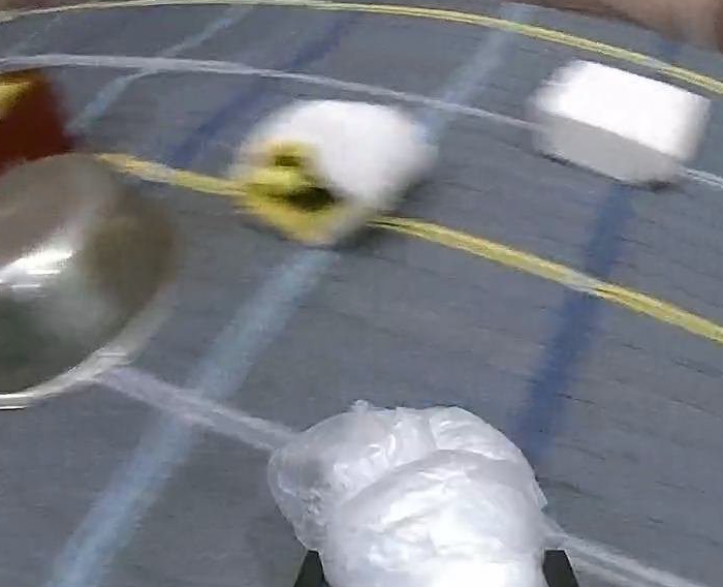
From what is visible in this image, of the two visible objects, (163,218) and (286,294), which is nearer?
(286,294)

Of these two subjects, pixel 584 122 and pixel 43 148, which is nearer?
pixel 584 122

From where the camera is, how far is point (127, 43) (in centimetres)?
45.2

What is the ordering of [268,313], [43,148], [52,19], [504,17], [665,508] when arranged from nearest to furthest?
[665,508] → [268,313] → [43,148] → [504,17] → [52,19]

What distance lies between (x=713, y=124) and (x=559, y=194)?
13.6 cm

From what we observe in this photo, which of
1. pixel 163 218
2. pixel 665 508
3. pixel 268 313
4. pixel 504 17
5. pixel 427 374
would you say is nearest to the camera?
pixel 665 508

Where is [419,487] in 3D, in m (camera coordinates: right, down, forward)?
(0.009, 0.030, 0.095)

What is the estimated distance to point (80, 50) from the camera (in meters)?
0.46

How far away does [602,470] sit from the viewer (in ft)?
0.59

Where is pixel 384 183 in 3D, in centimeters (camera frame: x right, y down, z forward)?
(0.8, -4.3, 24.6)

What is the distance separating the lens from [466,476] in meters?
0.10

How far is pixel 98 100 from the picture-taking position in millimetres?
383

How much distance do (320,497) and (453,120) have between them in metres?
0.27

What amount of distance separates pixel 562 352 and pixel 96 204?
0.596 feet

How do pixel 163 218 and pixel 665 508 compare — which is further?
pixel 163 218

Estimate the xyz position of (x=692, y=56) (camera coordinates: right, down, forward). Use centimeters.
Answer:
(21.5, -17.1, 37.0)

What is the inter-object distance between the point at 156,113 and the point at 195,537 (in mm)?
269

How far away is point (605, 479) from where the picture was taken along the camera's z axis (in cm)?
17.8

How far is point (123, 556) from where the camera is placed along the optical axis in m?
0.17

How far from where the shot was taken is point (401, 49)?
1.286 feet

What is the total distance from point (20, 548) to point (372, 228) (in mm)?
182

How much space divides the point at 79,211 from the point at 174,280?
0.164 ft

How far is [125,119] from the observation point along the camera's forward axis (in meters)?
0.36
